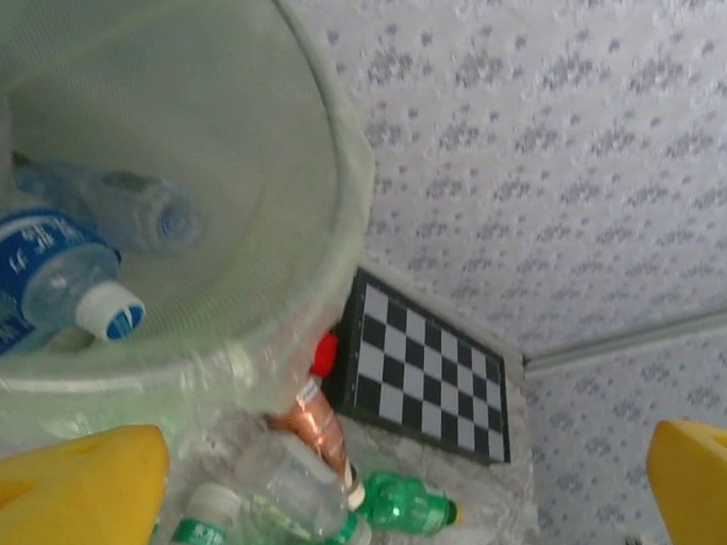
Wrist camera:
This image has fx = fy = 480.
To approach the white-labelled bottle located at 142,214, should a gripper at the image's centre head right or left in the picture?
[A] left [B] right
[A]
To centre the white-labelled bottle located at 142,214 in a zoomed-in view, which direction should the view window pan, left or right?
[A] right [B] left
[B]
